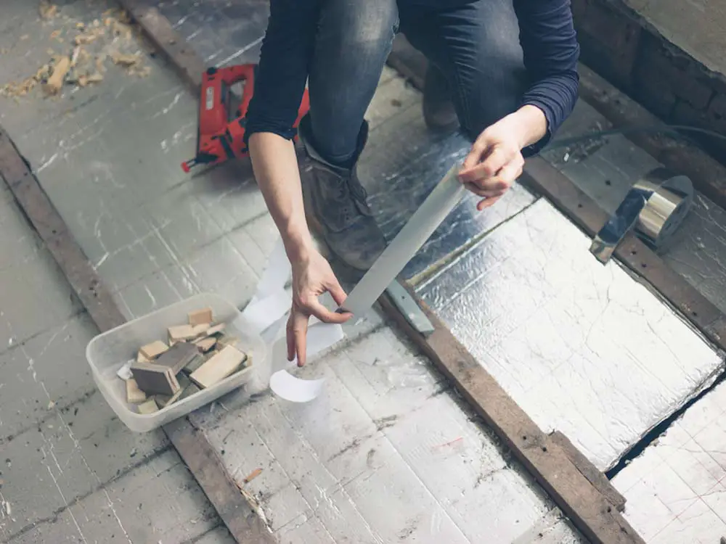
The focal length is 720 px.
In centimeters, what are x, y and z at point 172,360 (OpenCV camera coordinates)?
(-42, 19, 158)

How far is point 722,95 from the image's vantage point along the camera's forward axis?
1.82 meters

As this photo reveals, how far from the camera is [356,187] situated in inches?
67.4

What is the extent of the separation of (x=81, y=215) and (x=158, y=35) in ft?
2.15

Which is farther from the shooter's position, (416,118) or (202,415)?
(416,118)

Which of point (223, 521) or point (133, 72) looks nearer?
point (223, 521)

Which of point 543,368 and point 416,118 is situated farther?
point 416,118

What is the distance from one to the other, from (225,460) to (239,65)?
1.14m

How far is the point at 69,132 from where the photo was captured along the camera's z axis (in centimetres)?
209

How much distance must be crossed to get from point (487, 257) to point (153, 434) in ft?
2.95

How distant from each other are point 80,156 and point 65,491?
0.95 metres

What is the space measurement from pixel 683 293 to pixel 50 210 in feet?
5.23

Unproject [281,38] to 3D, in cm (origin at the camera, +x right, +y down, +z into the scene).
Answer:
(-15, -44, 136)

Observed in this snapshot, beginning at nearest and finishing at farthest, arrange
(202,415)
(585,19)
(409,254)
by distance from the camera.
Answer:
(409,254), (202,415), (585,19)

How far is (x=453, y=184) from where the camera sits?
1.24 metres

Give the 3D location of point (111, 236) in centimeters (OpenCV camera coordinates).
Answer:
(-66, -9, 189)

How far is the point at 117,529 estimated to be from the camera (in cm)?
150

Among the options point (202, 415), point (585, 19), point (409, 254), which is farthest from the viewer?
point (585, 19)

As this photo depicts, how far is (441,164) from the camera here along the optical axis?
198 cm

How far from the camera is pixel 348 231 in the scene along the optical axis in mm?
1752

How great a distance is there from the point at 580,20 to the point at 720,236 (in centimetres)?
72

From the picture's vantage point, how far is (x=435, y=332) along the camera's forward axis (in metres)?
1.67

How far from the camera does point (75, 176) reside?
1999mm
